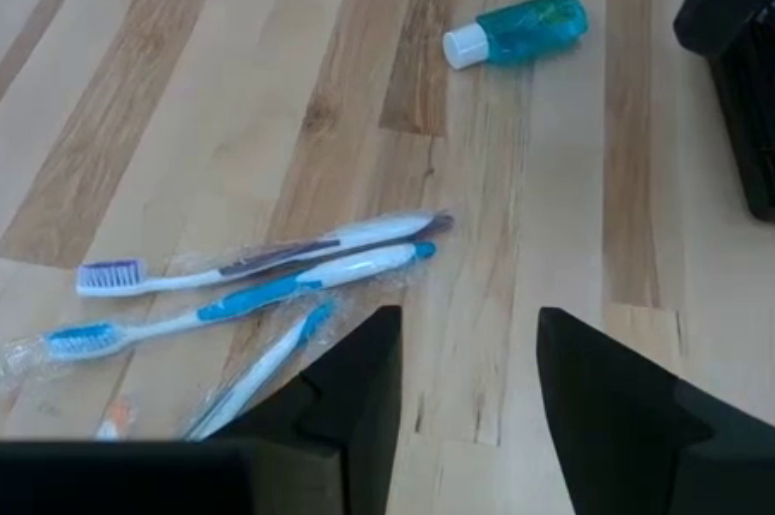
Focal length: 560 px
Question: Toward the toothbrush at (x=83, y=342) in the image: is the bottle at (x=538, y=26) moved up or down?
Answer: down

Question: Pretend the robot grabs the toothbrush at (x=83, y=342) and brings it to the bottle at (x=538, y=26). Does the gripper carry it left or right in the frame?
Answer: right

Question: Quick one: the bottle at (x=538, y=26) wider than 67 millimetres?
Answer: nope

